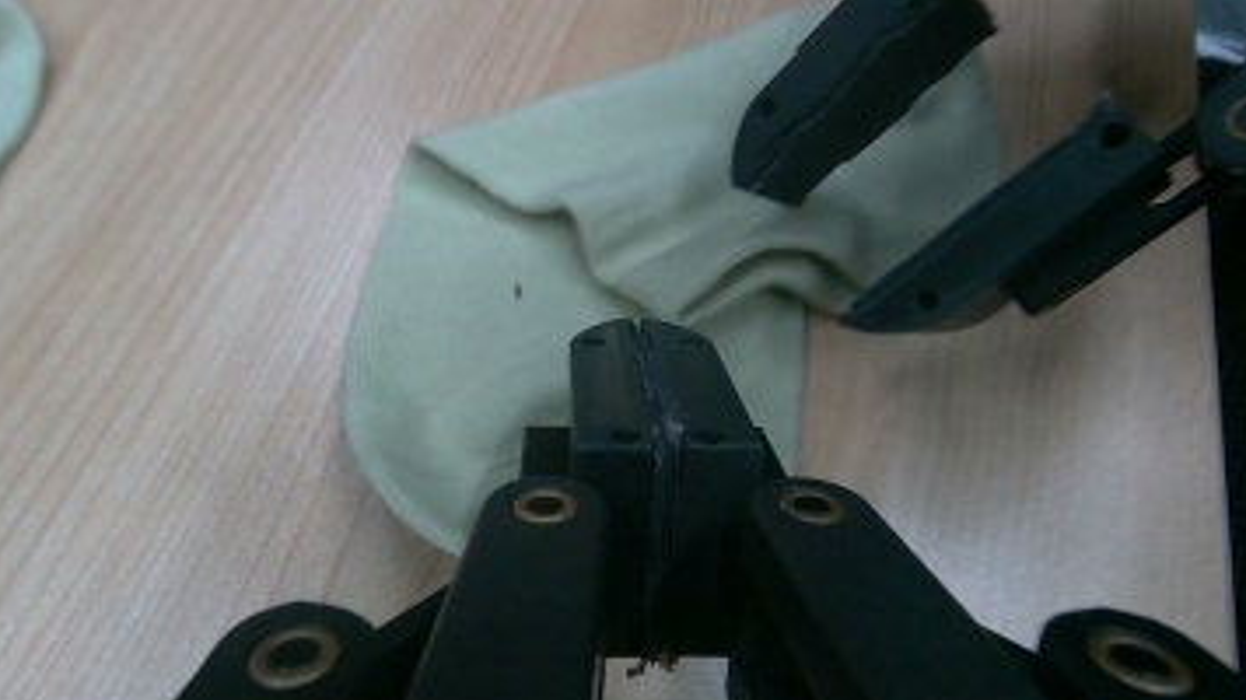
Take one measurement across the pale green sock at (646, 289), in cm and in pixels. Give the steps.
True size ≈ 13.4 cm
Edge pixels: (345, 392), (998, 170)
Size in pixels = √((998 - 345)² + (392 - 170)²) = 690 px
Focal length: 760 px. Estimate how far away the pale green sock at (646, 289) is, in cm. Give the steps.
Distance from the camera = focal length · true size / size in pixels = 760 · 13.4 / 690 = 14.8 cm
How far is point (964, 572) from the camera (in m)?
0.119
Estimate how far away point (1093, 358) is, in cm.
13.6
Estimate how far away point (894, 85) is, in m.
0.118
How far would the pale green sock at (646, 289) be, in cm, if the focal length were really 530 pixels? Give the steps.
Distance from the camera = focal length · true size / size in pixels = 530 · 13.4 / 690 = 10.3 cm
